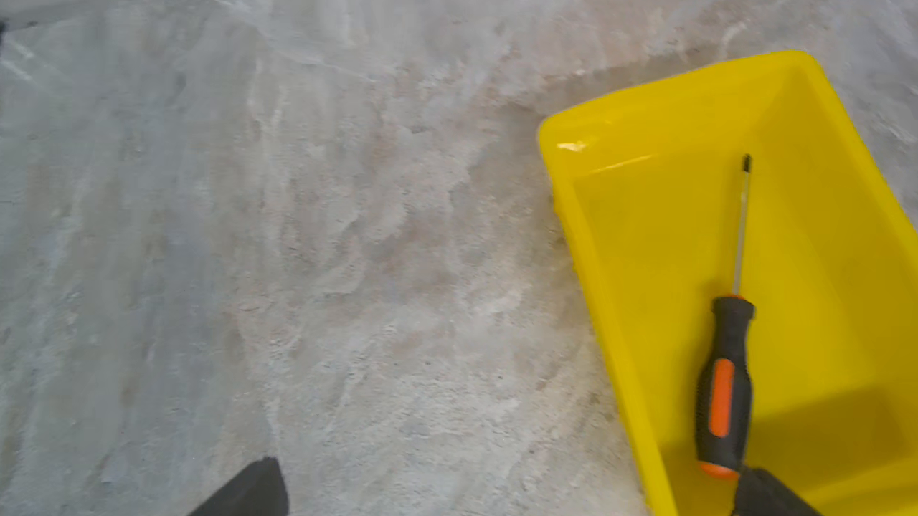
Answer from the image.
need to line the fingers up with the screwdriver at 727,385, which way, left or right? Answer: Looks like right.
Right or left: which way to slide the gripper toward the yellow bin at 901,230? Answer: It's right for the yellow bin at 901,230.
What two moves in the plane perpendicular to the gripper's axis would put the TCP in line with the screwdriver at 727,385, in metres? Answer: Go 0.122 m to the right and 0.129 m down.
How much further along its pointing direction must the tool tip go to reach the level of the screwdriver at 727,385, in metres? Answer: Close to 0.138 m.
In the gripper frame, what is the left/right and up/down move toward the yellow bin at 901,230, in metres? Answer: To line the gripper up with the yellow bin at 901,230 in its own frame, it should move 0.214 m to the right and 0.049 m down.
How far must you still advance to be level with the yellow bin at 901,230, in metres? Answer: 0.165 m in the pointing direction.
